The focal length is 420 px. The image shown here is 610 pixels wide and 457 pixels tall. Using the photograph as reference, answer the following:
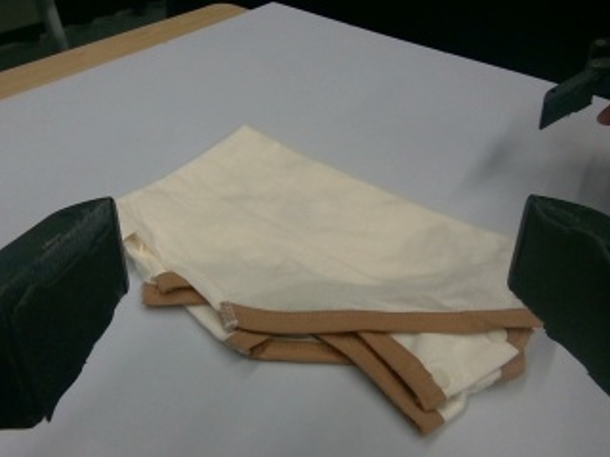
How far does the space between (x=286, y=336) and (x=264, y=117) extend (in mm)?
215

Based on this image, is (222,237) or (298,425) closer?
(298,425)

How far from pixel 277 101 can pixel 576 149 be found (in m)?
0.259

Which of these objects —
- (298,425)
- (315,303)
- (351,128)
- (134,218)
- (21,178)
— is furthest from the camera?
(351,128)

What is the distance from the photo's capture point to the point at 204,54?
435 mm

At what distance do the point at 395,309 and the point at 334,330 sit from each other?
3.5 centimetres

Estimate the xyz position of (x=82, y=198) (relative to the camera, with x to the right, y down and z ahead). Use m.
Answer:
(-0.146, -0.019, 0.265)

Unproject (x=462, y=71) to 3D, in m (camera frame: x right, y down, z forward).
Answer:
(0.168, -0.168, 0.447)

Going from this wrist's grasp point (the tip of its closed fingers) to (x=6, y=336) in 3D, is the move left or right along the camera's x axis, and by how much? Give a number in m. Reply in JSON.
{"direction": "left", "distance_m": 0.042}

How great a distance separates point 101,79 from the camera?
380 millimetres

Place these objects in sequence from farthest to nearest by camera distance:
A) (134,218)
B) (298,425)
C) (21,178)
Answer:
(21,178) > (134,218) > (298,425)

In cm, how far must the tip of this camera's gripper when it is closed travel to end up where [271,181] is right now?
18.0

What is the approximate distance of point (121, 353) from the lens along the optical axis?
0.636ft

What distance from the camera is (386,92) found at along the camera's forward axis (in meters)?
0.402

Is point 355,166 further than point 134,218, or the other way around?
point 355,166

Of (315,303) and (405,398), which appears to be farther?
(315,303)

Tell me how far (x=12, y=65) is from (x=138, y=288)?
2.033 m

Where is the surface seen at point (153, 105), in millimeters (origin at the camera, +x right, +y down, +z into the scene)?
(-132, -107, 353)

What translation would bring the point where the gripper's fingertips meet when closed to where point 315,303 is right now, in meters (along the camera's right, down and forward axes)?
(0.004, 0.043, 0.102)

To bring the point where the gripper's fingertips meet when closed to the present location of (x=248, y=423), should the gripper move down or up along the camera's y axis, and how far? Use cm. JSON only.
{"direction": "down", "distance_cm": 8.9}

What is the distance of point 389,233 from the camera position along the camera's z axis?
258 mm

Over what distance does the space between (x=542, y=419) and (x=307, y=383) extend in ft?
0.358

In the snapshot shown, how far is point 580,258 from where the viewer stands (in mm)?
72

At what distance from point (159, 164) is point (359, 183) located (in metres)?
0.145

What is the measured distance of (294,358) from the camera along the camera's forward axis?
19.8 centimetres

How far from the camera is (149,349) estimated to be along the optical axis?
0.645ft

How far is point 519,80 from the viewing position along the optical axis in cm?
43.8
